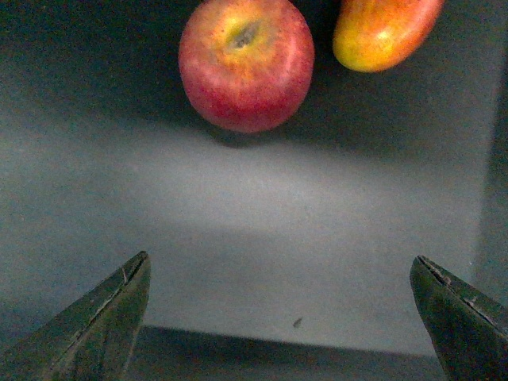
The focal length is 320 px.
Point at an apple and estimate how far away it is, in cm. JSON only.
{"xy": [245, 60], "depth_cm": 15.6}
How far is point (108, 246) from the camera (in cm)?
21.6
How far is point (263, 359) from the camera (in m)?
0.224
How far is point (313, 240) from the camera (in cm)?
22.2
